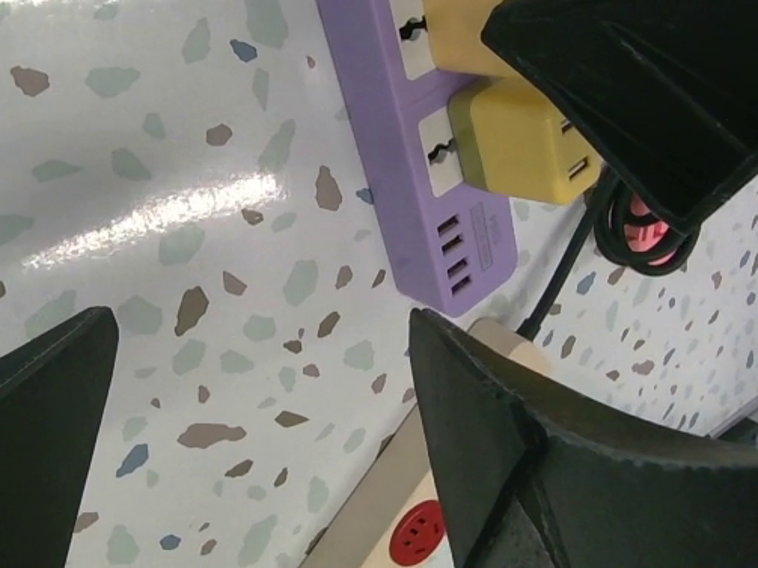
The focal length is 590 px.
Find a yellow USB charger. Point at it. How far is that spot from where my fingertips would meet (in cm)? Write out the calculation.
Where the fingertips would meet: at (260, 317), depth ≈ 14.8 cm
Yellow USB charger: at (519, 148), depth ≈ 20.4 cm
Forward = object depth − fingertip depth = 20.4 − 14.8 = 5.6 cm
Right of the fingertips ≈ 8.7 cm
Down from the fingertips ≈ -4.9 cm
Total distance = √(forward² + right² + down²) = √(5.6² + 8.7² + (-4.9)²) = 11.4 cm
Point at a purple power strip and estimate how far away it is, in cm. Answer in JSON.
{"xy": [452, 249], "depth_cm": 25.0}
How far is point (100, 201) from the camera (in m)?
0.20
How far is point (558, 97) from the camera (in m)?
0.16
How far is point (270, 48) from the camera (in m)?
0.22
